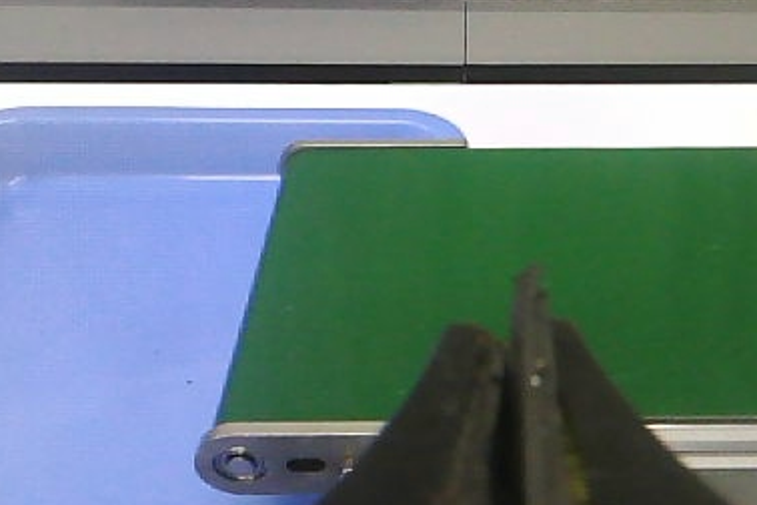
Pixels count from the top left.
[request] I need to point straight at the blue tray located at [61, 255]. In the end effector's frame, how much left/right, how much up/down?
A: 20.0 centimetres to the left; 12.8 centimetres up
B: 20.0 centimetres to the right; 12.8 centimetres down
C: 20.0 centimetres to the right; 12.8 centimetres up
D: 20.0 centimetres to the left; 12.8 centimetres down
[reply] D
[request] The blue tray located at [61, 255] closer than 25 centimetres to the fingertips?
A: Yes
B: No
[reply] B
